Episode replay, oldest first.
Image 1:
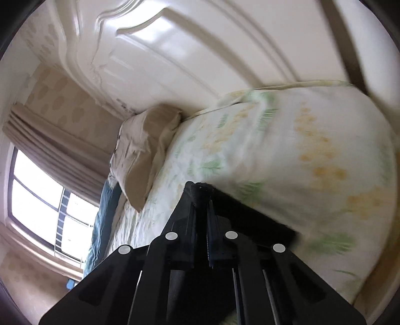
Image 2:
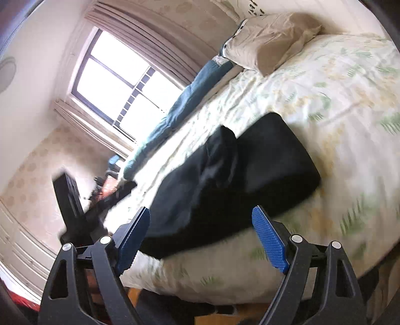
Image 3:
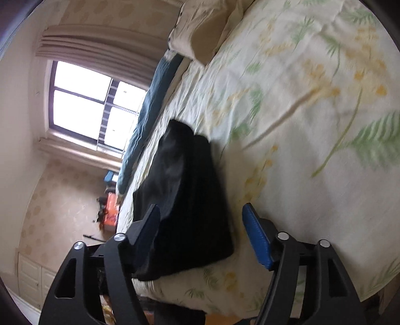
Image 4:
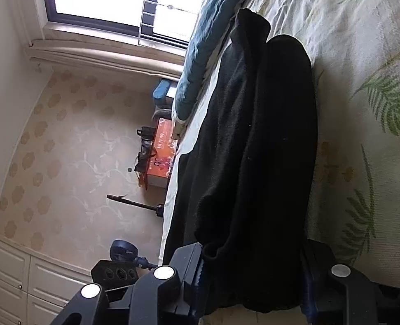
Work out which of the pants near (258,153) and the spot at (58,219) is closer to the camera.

the pants near (258,153)

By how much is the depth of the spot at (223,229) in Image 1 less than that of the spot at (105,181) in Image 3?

76.0 inches

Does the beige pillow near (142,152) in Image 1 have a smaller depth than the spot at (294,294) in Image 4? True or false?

false

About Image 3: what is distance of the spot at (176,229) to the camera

5.2 inches

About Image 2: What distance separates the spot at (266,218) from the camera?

3.6 inches

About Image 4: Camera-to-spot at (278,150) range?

3.6 inches

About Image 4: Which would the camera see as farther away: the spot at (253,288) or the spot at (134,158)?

the spot at (134,158)

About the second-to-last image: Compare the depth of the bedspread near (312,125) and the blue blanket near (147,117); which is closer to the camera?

the bedspread

